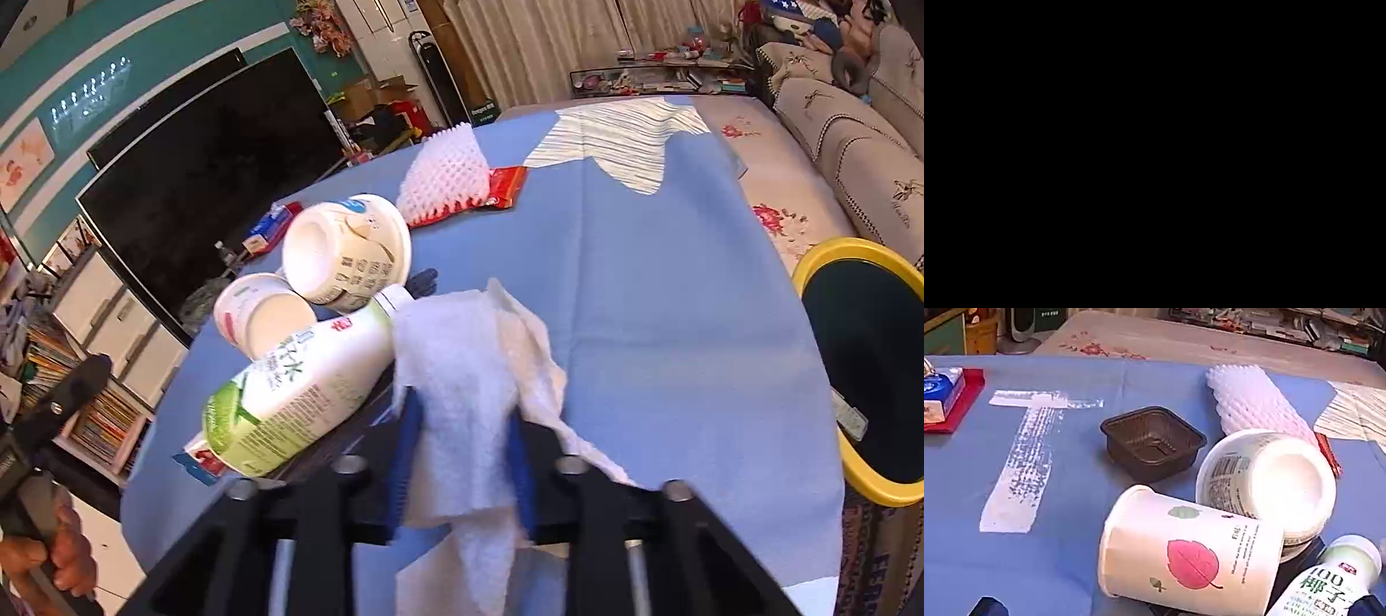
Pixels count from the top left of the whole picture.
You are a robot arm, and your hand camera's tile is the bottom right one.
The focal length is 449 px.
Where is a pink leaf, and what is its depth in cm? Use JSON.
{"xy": [1191, 563], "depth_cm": 21.6}
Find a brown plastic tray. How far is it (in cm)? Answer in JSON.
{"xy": [1153, 441], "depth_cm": 39.4}
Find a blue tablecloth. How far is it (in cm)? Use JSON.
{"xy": [958, 589], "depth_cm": 25.4}
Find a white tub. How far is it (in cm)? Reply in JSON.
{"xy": [1268, 483], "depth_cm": 25.6}
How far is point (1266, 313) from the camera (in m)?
2.454
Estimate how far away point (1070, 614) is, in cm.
25.3
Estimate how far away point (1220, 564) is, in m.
0.214
